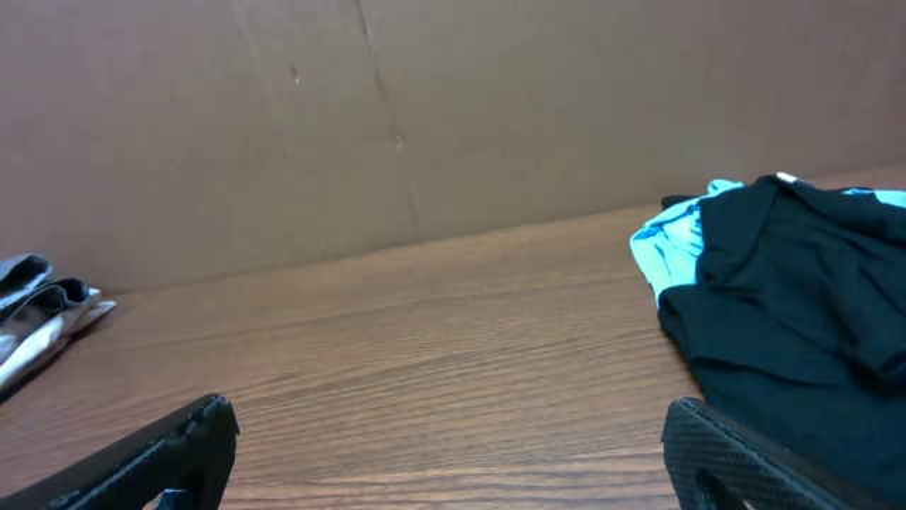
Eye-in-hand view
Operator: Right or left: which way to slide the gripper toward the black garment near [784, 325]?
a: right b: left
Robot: a
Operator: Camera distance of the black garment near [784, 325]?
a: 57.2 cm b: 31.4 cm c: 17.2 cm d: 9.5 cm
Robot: b
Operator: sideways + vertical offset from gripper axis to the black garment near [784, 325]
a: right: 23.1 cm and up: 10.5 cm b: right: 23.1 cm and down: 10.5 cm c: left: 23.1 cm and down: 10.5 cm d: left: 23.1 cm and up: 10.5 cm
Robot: b
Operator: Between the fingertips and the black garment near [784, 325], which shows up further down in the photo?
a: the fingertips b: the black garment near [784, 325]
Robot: a
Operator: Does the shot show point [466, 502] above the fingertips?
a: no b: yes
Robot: a
